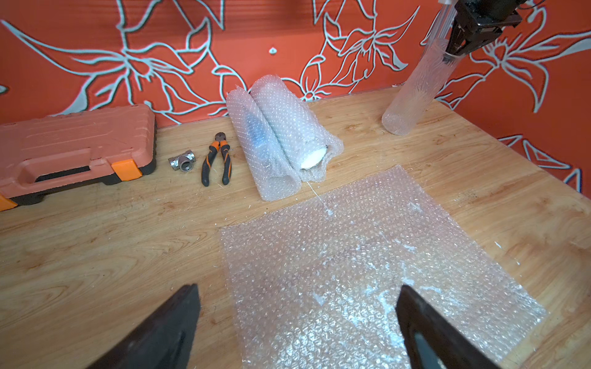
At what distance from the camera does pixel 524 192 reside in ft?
1.45

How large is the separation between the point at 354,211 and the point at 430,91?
1.056 feet

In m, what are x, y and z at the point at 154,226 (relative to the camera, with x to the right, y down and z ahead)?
(-0.246, 0.077, 0.352)

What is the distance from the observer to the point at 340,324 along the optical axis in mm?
275

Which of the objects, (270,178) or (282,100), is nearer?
(270,178)

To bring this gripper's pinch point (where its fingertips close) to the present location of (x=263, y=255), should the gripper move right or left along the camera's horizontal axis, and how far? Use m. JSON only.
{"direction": "left", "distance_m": 0.056}

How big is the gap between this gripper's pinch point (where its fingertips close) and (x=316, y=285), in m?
0.23

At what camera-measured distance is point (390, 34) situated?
25.94 inches

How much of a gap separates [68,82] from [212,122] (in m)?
0.27

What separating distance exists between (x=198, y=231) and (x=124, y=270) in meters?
0.11

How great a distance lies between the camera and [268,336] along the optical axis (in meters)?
0.26

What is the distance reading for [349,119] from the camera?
1.941 feet

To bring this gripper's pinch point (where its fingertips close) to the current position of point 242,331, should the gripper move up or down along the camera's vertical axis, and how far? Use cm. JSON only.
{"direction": "down", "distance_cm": 13.4}

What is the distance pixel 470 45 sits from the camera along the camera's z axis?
15.17 inches

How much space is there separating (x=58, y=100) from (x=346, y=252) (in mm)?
635

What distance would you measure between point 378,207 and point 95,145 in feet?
1.78

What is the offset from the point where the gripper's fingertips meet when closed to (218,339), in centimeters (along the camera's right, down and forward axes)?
(-10.1, 13.8, 16.3)

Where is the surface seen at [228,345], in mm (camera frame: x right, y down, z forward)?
(-87, 193, 256)

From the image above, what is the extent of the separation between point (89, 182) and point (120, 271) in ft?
0.67

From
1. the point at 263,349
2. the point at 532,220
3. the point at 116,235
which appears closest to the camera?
the point at 263,349

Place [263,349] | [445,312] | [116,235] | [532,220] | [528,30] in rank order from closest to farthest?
[263,349]
[445,312]
[116,235]
[532,220]
[528,30]

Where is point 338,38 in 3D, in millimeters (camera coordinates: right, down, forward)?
(112, -377, 595)

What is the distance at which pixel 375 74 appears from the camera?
73.6 cm

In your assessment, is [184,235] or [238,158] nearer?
[184,235]

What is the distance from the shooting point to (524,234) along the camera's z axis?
0.38m

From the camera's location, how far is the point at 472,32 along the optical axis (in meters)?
0.36

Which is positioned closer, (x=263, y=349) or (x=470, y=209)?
(x=263, y=349)
